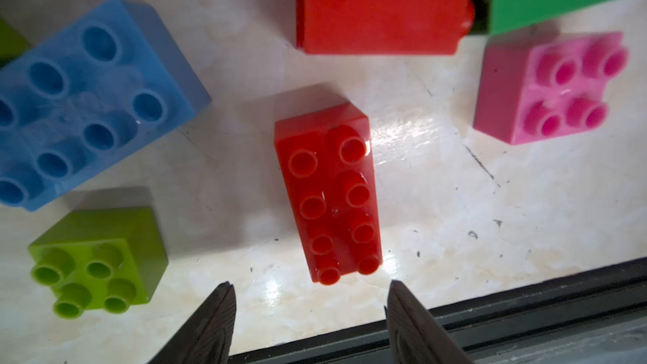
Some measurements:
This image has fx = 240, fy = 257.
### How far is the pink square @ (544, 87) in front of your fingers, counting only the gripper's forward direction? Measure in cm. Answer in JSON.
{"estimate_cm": 2.1}

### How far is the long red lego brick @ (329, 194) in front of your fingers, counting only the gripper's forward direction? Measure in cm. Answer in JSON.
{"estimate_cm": 0.9}

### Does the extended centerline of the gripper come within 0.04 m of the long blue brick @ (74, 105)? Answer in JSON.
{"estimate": false}

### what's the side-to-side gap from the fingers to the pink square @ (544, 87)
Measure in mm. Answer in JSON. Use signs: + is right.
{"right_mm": 81}

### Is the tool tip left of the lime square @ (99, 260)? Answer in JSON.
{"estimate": false}

